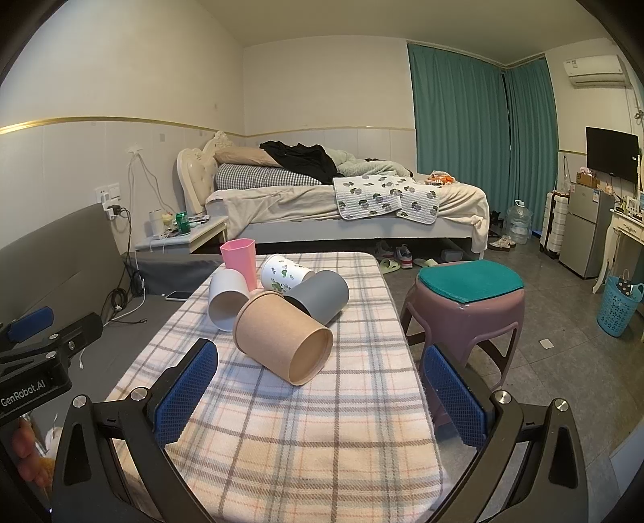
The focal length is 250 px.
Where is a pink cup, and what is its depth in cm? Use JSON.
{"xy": [239, 257], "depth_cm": 43.3}
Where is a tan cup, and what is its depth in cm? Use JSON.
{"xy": [282, 342], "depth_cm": 23.6}
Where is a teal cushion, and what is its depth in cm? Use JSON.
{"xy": [467, 298], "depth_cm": 47.1}
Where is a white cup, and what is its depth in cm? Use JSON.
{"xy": [227, 298], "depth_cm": 35.0}
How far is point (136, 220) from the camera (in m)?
1.048
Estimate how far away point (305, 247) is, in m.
1.740
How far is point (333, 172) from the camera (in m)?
1.693
